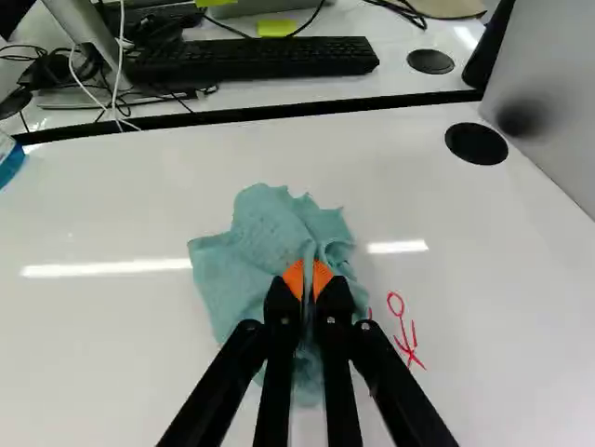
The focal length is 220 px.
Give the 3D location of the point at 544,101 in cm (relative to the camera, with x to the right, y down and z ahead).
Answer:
(28.9, -15.8, 25.8)

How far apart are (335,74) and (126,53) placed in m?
0.389

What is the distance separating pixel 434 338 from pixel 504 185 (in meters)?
0.232

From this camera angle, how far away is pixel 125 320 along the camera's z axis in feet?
0.738

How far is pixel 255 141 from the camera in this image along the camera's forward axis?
34.4cm

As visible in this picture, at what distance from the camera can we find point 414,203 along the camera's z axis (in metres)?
0.284

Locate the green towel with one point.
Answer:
(261, 228)

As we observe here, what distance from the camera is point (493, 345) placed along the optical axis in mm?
206

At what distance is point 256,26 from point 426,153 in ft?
1.618

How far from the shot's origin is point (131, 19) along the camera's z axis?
1.683 feet

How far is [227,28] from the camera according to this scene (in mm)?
493

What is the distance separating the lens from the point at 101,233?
27.4 centimetres

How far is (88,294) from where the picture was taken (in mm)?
238

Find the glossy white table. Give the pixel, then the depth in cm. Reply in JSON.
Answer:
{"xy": [112, 354], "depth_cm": 21.0}

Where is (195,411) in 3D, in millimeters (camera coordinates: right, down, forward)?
(-43, 69, 84)

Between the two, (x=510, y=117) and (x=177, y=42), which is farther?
(x=177, y=42)

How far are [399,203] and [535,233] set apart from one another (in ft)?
0.528

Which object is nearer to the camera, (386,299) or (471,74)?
(386,299)

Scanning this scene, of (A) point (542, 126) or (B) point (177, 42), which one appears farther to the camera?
(B) point (177, 42)
